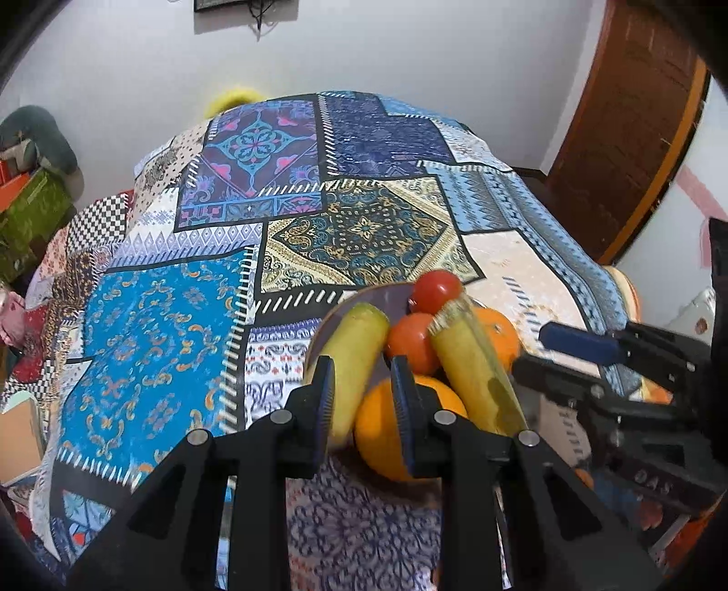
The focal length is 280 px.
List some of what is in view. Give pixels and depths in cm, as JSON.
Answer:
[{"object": "orange", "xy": [382, 432], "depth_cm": 13.3}]

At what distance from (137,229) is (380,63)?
4.026 feet

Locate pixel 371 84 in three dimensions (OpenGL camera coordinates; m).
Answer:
(0.027, 0.963, -1.031)

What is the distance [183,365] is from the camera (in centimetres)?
18.8

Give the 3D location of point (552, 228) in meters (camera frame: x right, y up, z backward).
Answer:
(0.269, 0.093, -0.329)

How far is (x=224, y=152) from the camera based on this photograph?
1.108 ft

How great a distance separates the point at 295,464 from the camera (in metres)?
0.066

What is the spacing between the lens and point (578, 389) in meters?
0.093

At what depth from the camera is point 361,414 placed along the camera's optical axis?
146 mm

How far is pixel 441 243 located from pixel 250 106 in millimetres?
406

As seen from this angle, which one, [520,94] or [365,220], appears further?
[520,94]

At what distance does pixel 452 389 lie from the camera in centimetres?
16.7

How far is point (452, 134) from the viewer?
43.9cm

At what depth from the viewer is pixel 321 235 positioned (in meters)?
0.309

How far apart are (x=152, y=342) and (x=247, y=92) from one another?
1.162 m

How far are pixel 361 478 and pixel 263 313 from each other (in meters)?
0.161

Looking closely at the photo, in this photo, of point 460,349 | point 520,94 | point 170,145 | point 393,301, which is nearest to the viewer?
point 460,349

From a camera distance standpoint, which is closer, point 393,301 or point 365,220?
point 393,301
